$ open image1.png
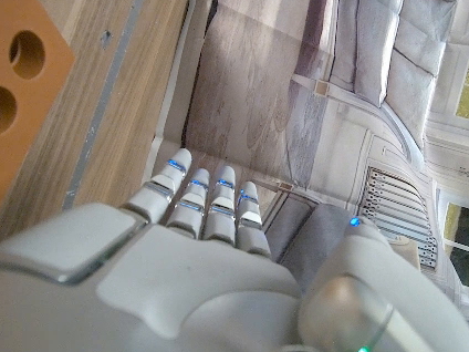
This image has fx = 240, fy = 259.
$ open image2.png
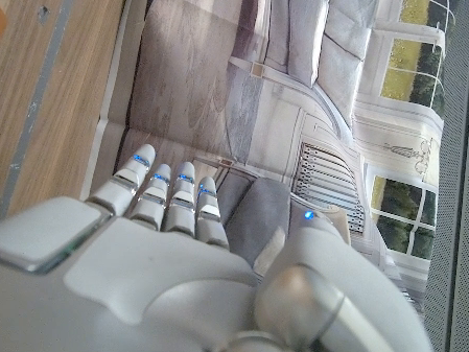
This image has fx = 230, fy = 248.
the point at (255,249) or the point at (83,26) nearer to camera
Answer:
The point at (83,26).
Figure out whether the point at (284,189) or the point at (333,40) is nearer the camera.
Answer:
The point at (284,189).
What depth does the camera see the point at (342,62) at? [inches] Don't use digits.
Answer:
Twenty-five inches.
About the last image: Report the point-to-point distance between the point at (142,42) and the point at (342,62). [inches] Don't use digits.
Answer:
Twenty inches.
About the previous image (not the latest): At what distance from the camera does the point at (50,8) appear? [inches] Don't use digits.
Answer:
Seven inches.
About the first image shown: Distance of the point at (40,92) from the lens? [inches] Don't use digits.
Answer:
Five inches.
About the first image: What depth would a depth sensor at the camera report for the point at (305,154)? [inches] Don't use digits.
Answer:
Seventeen inches.
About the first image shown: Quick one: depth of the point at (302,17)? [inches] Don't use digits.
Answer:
Eighteen inches.
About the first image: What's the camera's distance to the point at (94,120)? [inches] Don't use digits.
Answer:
Eleven inches.
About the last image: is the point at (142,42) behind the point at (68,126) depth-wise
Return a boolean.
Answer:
True
